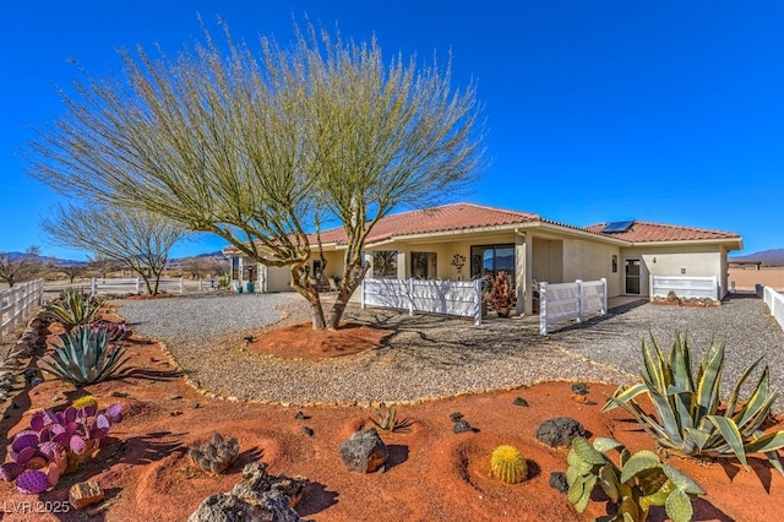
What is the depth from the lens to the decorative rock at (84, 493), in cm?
254.7
